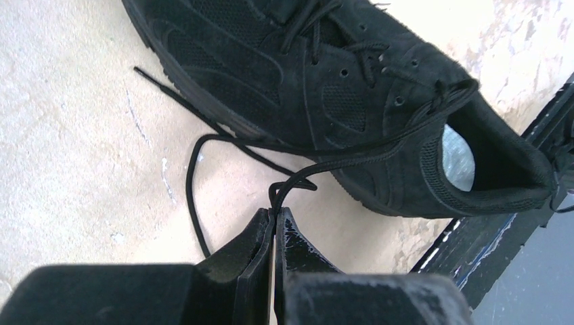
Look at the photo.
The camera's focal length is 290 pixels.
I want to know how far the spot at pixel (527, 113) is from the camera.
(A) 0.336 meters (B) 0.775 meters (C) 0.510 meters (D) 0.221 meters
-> A
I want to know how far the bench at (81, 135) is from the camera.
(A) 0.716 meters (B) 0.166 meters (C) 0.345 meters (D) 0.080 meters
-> B
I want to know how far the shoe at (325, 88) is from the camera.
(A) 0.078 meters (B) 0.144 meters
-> B
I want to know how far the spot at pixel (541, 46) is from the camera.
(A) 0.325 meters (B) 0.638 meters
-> A
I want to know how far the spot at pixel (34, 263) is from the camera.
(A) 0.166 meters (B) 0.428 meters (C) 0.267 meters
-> A
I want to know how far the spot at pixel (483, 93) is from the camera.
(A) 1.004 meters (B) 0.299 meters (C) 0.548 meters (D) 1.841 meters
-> B
